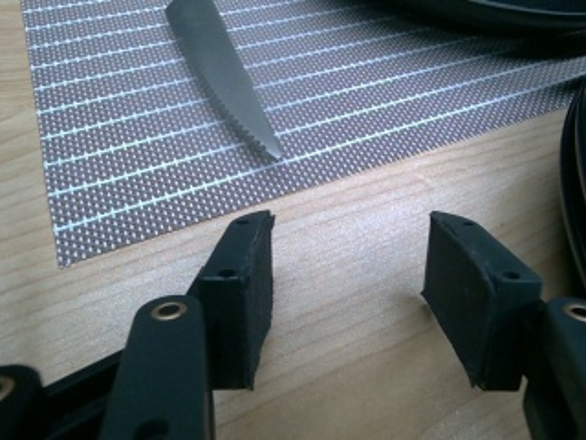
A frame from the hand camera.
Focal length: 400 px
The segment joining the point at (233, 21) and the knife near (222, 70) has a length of 4 cm.
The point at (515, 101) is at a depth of 15 cm.
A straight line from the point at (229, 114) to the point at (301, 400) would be 10 cm long.
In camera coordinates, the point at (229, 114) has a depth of 14 cm.
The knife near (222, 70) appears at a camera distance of 15 cm.
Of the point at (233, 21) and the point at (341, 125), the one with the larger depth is the point at (233, 21).
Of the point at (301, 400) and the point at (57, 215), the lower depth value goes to the point at (301, 400).
